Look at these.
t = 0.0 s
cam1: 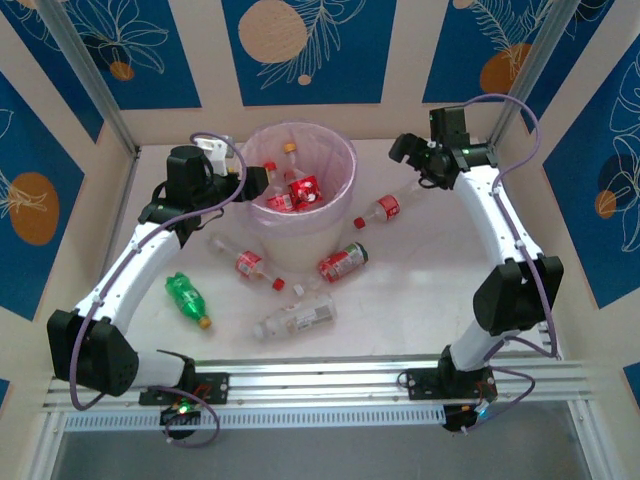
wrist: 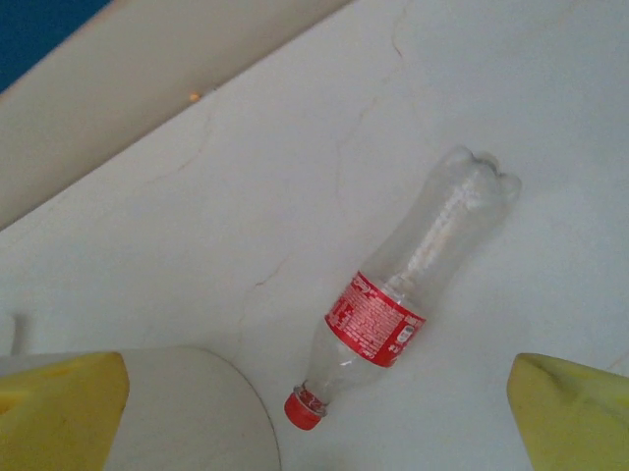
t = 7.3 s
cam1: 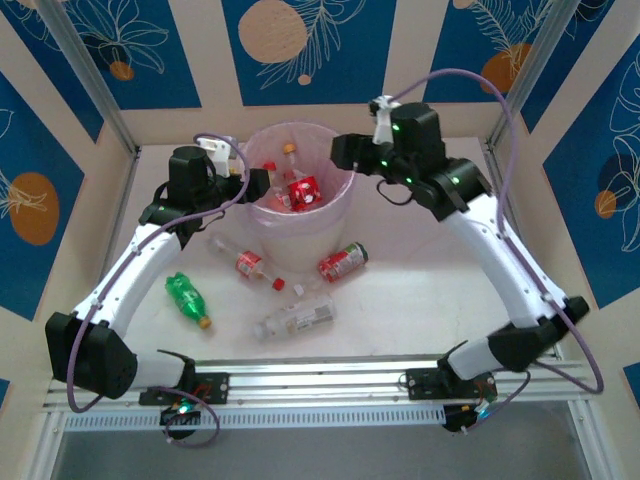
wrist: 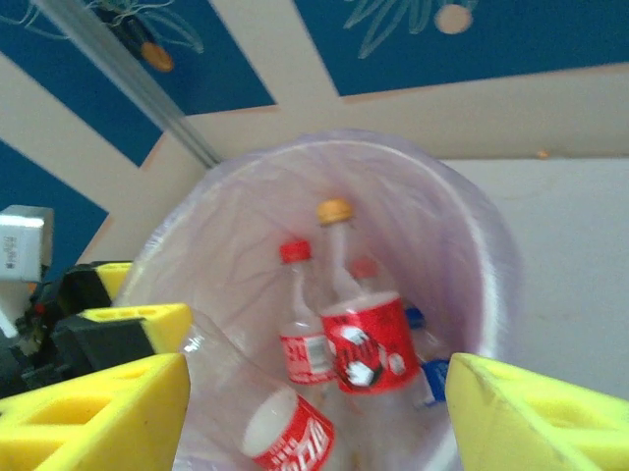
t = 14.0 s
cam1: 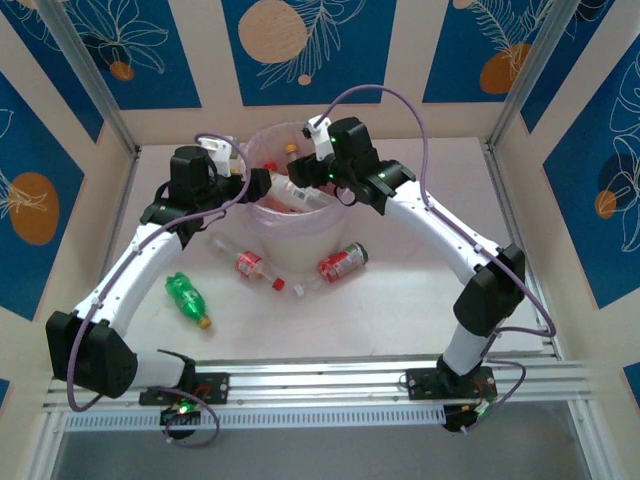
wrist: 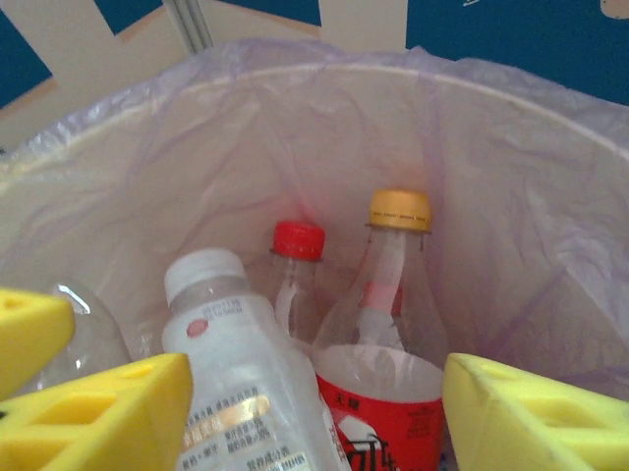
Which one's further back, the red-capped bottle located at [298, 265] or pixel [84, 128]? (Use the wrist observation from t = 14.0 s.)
The more distant is the red-capped bottle located at [298, 265].
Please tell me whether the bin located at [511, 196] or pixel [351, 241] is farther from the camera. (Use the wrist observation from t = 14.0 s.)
pixel [351, 241]
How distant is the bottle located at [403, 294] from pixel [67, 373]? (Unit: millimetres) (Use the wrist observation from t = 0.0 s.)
219 mm or so.
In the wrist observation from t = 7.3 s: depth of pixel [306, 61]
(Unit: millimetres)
Approximately 565 mm.
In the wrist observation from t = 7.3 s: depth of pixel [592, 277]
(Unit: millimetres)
It's about 428 mm away.
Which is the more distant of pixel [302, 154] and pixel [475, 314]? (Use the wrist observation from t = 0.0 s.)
Pixel [302, 154] lies farther out.
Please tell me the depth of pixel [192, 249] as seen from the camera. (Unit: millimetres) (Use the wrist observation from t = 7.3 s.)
I'd say 319 mm.
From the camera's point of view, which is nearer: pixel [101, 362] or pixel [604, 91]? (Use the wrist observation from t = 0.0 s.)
The nearer one is pixel [101, 362].
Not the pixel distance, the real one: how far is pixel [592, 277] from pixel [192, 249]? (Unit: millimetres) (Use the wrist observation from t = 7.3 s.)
I get 428 mm.
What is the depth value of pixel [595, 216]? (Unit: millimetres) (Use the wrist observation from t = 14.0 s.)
Approximately 133 mm.
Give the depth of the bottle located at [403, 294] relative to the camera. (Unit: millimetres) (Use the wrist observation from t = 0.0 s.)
About 266 mm from the camera.
